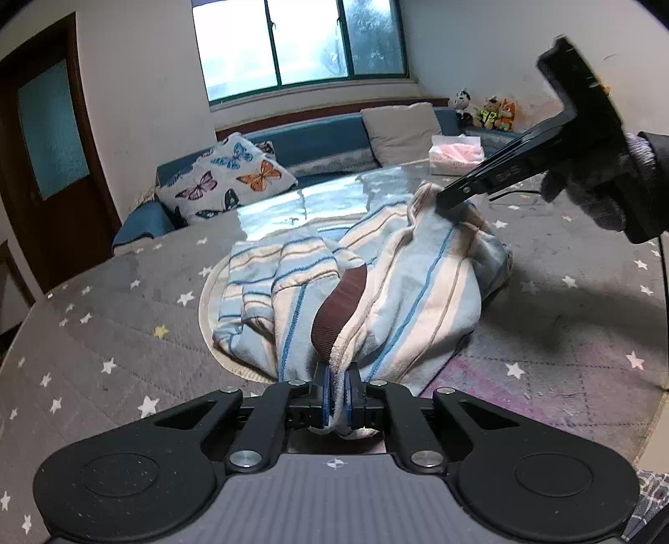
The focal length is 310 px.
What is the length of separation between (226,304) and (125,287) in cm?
23.3

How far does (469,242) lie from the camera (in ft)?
0.818

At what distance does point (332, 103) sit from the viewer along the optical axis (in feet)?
7.662

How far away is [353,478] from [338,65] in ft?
10.381

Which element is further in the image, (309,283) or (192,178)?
(192,178)

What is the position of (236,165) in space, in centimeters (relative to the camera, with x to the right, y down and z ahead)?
(-52.3, -67.0, 146.8)

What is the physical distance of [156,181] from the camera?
5.253 ft

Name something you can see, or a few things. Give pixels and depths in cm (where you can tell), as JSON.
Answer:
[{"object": "pink tissue pack", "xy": [456, 154], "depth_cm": 57.8}, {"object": "grey star-patterned table cover", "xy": [104, 334], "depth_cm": 31.5}, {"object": "dark brown ribbed band", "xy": [341, 307]}, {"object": "white butterfly-print cushion", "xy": [228, 181], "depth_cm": 142.2}, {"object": "pale round mat", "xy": [210, 288], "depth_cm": 36.1}]

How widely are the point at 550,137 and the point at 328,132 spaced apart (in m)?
1.920

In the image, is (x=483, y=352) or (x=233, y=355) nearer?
(x=483, y=352)

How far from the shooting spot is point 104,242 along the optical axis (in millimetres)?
1759

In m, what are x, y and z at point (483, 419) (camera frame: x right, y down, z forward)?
(0.044, 0.038, 0.081)

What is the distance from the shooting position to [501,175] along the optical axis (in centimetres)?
19.4

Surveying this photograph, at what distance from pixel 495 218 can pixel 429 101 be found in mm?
2704

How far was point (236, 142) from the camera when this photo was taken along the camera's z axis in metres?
1.527

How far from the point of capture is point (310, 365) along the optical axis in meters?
0.182

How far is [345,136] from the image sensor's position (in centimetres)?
187.6

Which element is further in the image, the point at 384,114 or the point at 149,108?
the point at 384,114
